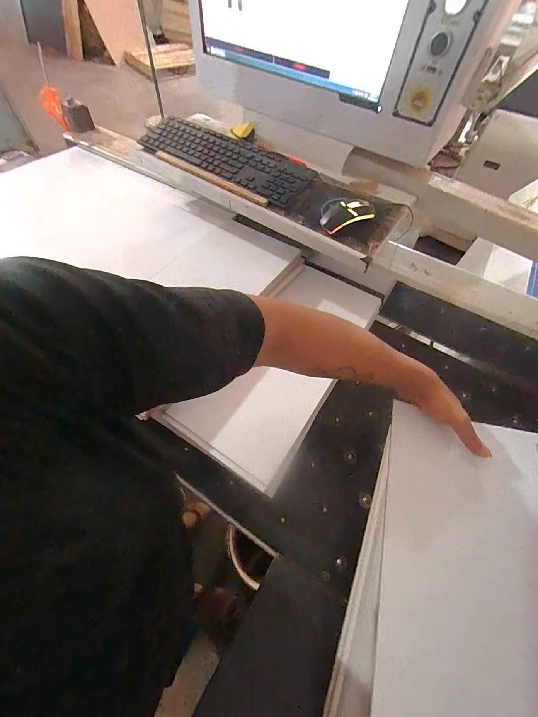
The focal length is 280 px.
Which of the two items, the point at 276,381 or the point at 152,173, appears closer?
the point at 276,381

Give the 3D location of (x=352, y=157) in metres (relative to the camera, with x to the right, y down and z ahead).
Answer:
(0.188, -0.452, 0.636)

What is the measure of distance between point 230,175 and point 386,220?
0.34 metres

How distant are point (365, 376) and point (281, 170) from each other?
498 mm

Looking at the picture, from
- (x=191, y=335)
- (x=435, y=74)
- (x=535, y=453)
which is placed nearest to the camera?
(x=191, y=335)

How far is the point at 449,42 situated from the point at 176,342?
23.71 inches

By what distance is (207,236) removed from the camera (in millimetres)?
687

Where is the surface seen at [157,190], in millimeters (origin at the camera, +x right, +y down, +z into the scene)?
(-308, -466, 785)

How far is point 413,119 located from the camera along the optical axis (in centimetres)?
53.3

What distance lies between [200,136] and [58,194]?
0.59 metres

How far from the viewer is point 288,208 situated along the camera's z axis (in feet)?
1.93

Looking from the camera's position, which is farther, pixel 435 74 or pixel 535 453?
pixel 435 74

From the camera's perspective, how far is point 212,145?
0.64 m

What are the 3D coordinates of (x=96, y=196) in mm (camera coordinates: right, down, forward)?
(-569, -533, 930)

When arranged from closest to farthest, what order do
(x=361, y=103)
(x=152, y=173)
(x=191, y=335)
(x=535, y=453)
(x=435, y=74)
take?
(x=191, y=335)
(x=535, y=453)
(x=435, y=74)
(x=361, y=103)
(x=152, y=173)

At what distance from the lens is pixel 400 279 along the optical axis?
0.62 meters

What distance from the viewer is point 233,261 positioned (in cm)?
68.4

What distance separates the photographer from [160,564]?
0.39 m

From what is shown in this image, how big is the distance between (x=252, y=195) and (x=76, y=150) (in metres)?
0.65

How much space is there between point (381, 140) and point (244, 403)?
0.60m

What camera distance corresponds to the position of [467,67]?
45.1 cm

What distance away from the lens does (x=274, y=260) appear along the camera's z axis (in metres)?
0.64

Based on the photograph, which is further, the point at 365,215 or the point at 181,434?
the point at 365,215
